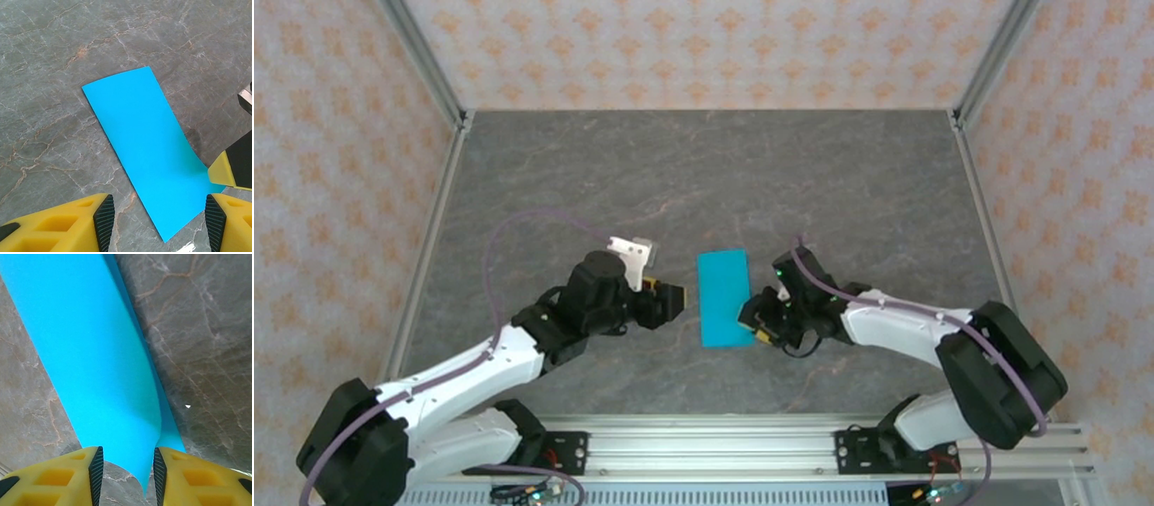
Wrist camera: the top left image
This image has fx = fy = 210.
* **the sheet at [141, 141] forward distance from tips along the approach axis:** 14.2 cm
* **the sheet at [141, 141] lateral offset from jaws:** 2.2 cm left
